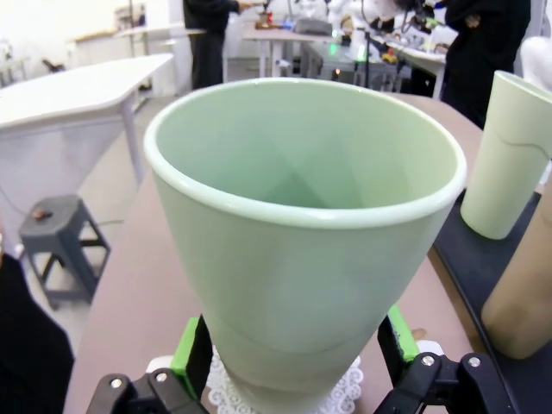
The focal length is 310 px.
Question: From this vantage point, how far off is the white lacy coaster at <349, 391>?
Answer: About 0.166 metres.

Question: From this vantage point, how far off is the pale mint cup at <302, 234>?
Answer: About 0.052 metres.

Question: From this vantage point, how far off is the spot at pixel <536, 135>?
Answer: About 0.191 metres.

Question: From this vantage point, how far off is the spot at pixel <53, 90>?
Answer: About 0.795 metres.

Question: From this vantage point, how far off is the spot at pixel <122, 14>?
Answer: About 3.236 metres.

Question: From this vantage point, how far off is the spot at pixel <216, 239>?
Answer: About 0.057 metres.

